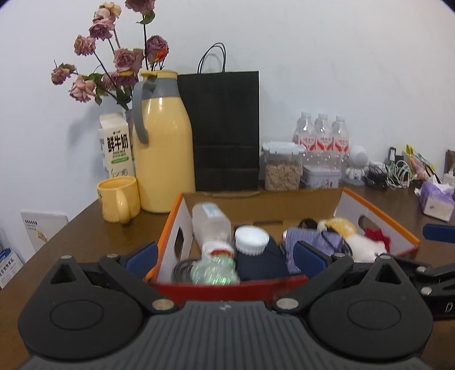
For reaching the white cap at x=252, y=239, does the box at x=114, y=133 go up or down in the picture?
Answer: down
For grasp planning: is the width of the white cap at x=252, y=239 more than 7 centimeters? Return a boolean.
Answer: False
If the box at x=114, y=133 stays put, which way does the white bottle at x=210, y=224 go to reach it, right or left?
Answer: left
